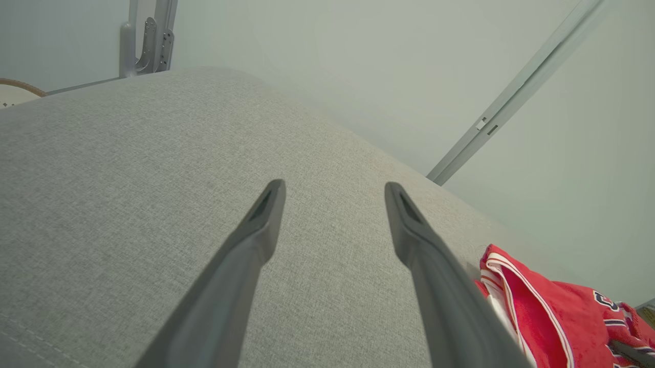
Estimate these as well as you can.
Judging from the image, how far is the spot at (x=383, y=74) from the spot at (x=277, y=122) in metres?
0.443
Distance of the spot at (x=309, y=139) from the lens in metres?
0.374
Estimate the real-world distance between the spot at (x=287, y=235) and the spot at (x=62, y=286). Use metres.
0.152
